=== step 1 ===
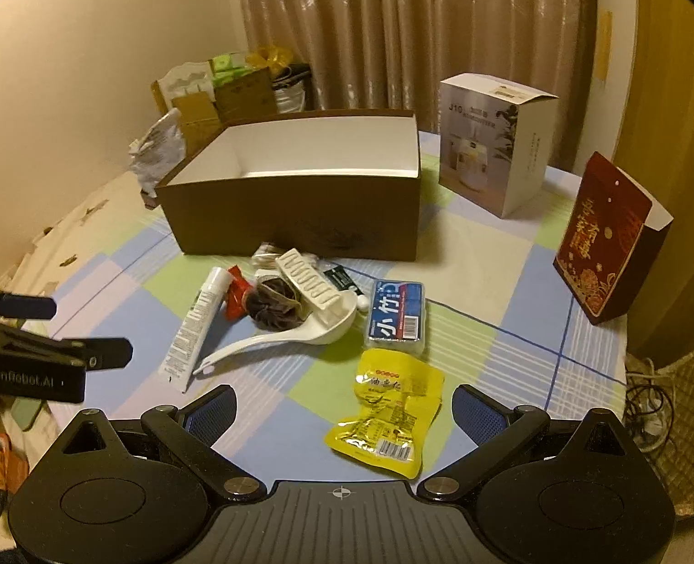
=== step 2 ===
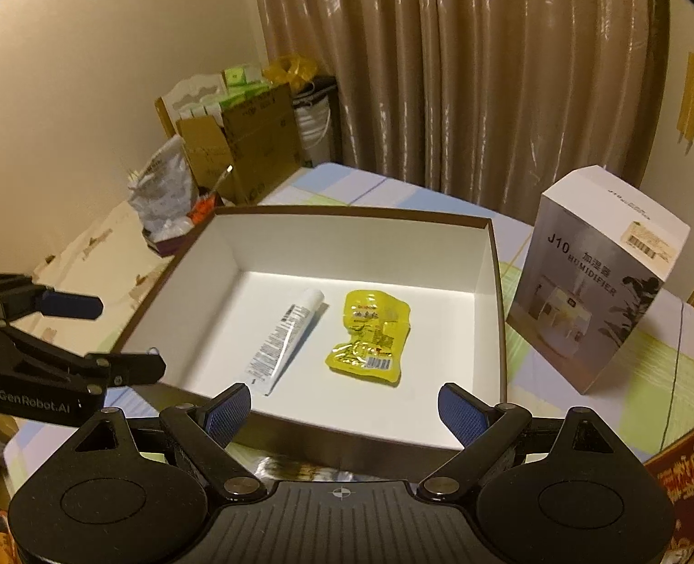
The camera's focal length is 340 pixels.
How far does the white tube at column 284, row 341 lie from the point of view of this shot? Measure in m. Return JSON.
{"estimate_m": 0.379}

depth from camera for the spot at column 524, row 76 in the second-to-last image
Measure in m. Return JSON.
{"estimate_m": 1.117}

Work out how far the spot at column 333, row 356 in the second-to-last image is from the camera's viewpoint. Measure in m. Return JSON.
{"estimate_m": 0.333}

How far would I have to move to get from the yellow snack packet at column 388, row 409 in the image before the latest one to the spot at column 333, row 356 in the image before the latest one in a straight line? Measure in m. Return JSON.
{"estimate_m": 0.088}

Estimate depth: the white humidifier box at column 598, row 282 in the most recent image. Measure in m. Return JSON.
{"estimate_m": 0.237}

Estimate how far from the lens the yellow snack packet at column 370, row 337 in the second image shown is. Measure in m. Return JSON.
{"estimate_m": 0.369}

